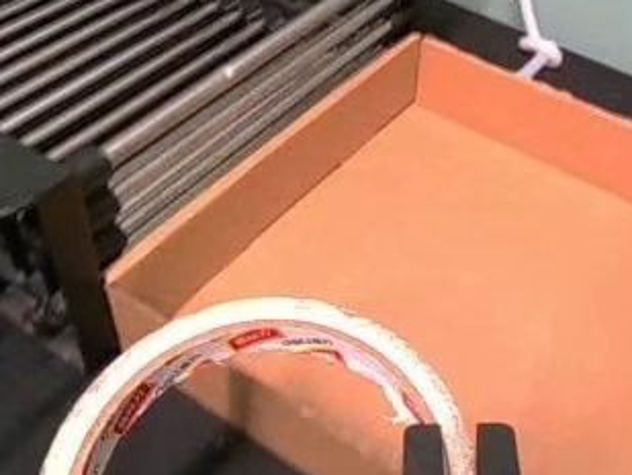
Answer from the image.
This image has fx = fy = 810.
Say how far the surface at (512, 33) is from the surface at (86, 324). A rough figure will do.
12 inches.

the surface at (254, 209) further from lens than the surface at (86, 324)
Yes.

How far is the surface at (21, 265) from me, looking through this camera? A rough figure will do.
12 inches.

